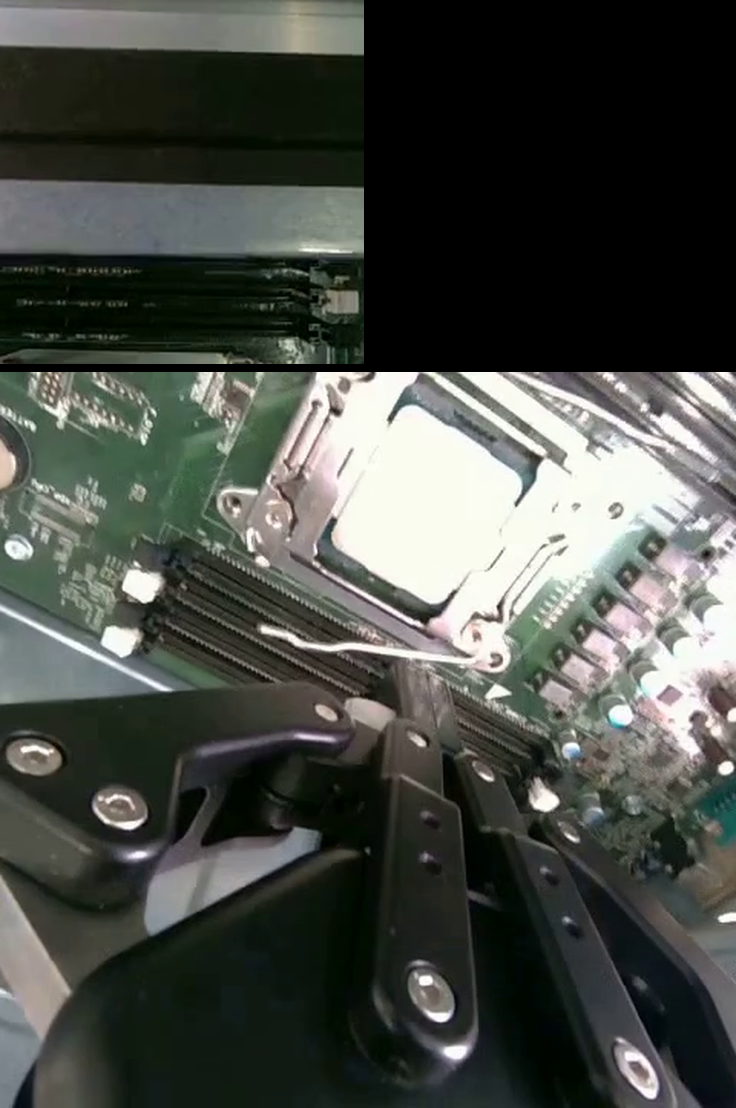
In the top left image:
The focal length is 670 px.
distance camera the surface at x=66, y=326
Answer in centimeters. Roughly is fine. ~20 centimeters
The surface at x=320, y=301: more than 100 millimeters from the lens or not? yes
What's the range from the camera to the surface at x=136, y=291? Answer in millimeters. ~208 millimeters
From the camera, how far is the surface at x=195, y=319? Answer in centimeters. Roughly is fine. ~21 centimeters
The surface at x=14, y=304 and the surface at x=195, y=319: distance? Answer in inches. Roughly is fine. ~2 inches
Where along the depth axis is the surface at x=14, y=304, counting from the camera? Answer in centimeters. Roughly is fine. ~20 centimeters
